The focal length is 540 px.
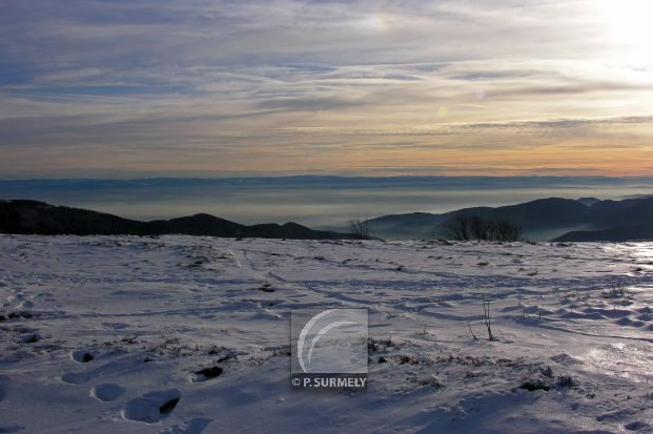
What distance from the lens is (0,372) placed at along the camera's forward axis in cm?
698

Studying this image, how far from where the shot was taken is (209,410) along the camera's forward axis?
5.77 m

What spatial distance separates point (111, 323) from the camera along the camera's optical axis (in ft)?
33.7

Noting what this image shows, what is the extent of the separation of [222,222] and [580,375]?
186 ft

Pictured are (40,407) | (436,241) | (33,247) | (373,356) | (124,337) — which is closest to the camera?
(40,407)

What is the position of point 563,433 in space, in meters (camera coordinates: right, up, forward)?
(2.14, -1.96, 4.85)

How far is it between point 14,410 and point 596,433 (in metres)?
5.97

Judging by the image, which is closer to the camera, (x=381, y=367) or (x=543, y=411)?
(x=543, y=411)

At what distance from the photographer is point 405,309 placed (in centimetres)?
1169

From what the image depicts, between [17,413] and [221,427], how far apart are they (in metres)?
2.34

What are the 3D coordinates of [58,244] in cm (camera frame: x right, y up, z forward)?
(-1155, -118, 2321)

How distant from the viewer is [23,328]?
31.5ft

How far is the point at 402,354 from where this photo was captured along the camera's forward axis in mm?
7379

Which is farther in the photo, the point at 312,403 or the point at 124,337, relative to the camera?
the point at 124,337

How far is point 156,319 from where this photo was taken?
10655mm

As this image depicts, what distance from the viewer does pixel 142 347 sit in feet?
26.0

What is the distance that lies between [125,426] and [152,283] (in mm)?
9722

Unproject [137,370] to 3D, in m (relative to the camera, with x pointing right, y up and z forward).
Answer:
(-2.46, -2.00, 7.01)

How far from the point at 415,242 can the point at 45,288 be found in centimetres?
1841

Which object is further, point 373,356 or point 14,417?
point 373,356

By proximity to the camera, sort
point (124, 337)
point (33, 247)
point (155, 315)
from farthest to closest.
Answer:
point (33, 247) → point (155, 315) → point (124, 337)

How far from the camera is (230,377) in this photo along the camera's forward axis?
6664 mm

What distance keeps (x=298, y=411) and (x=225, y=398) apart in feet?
3.07
